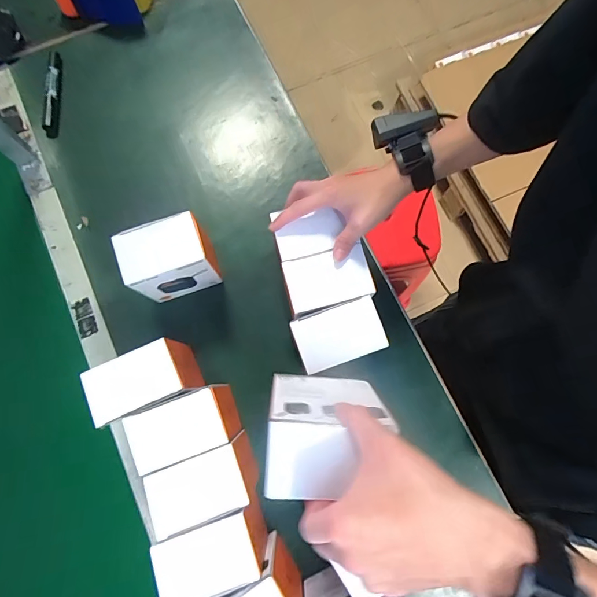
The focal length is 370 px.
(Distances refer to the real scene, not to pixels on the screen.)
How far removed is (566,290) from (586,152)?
0.105 meters

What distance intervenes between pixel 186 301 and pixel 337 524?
40.2 centimetres

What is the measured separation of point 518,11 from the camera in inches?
59.28

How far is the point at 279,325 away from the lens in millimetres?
595

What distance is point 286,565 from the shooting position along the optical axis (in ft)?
1.409

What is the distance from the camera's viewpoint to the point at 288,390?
0.347m

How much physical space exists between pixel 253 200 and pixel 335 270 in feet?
0.699

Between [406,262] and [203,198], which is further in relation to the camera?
[406,262]

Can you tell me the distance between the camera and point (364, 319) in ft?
1.386

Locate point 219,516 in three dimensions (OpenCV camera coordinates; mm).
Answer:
(-80, 222, 374)

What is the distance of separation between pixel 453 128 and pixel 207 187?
35.8 cm

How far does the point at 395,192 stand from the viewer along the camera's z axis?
0.397 metres

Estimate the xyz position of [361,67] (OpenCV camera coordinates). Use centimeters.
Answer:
(25.7, -94.4, 151.1)

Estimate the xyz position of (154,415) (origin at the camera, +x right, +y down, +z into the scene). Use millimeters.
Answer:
(-156, 126, 398)

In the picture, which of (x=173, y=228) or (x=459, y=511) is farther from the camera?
(x=173, y=228)

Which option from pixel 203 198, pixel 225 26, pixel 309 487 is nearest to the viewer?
pixel 309 487

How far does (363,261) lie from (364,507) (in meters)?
0.270

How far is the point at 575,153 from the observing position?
0.265 metres

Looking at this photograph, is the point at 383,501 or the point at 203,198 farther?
the point at 203,198

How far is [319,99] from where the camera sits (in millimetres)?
1483

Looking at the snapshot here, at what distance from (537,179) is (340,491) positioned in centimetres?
29.9

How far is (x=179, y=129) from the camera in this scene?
1.958 feet

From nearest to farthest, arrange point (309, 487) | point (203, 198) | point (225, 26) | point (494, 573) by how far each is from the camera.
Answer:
point (494, 573) < point (309, 487) < point (203, 198) < point (225, 26)
